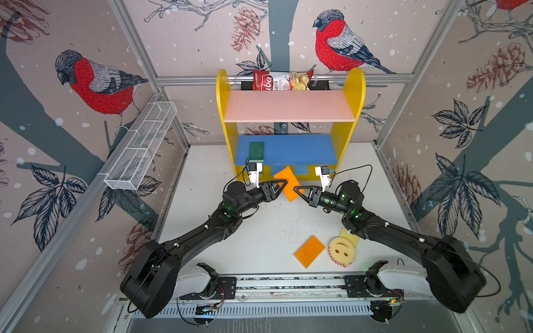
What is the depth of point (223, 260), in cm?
81.9
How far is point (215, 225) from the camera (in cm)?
57.4
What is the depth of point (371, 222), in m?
0.597
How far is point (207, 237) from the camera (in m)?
0.529
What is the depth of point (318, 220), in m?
0.924
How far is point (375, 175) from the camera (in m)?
1.089
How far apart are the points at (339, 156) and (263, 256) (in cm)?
53.9
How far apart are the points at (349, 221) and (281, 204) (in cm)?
39.3
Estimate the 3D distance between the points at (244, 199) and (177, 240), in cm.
21.3
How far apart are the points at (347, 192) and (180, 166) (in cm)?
97.1
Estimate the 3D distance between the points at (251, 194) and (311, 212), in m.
0.388
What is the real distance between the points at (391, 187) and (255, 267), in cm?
77.5
